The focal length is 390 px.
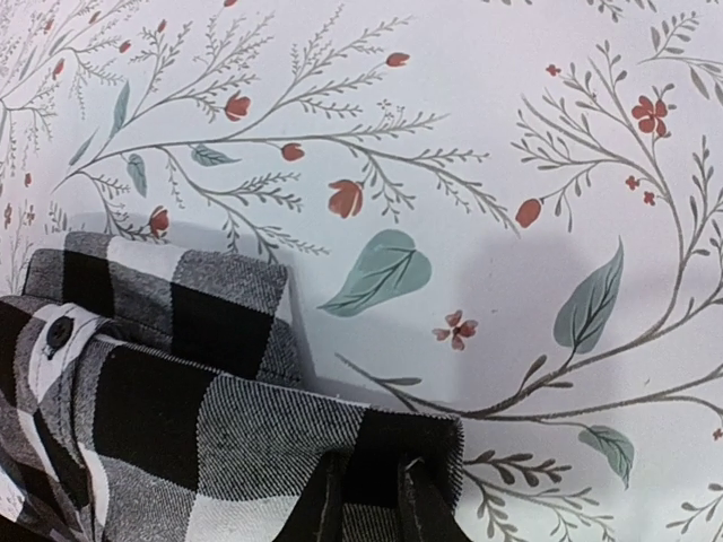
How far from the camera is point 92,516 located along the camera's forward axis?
0.10 m

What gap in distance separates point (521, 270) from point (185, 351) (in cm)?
10.6

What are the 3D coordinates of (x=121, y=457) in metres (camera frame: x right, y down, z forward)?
(-0.076, 0.059, 0.094)

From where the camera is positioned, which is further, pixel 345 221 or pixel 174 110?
pixel 174 110

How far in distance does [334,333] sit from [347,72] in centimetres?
8.2

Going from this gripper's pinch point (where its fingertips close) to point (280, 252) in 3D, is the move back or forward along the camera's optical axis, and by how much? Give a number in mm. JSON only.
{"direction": "forward", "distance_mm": 25}

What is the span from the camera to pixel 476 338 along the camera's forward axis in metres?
0.10

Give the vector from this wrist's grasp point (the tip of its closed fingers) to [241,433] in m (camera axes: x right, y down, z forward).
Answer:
(-0.033, -0.010, -0.004)

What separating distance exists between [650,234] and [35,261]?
24.9 cm

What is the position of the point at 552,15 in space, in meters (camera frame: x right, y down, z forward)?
(0.060, -0.080, 0.093)

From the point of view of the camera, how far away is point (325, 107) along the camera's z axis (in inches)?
4.50

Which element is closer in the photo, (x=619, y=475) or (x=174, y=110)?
(x=619, y=475)

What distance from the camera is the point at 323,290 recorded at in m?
0.11

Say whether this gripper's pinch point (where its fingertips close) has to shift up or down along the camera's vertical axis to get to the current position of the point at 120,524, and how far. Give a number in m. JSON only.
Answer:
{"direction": "down", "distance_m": 0.043}

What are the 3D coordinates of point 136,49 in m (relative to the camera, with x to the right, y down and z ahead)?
(-0.111, -0.108, 0.144)

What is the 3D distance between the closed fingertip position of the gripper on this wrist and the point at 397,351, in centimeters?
3.3

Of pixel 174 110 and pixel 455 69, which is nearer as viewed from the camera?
pixel 455 69

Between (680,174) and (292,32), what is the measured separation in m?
0.14

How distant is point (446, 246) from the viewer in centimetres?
10.4

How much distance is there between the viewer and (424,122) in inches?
4.15

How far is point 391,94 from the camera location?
0.11 m

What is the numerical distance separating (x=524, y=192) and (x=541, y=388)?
5.4 centimetres

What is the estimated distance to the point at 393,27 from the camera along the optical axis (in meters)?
0.11

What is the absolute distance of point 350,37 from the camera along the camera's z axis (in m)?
0.11

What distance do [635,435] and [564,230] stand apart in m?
0.07
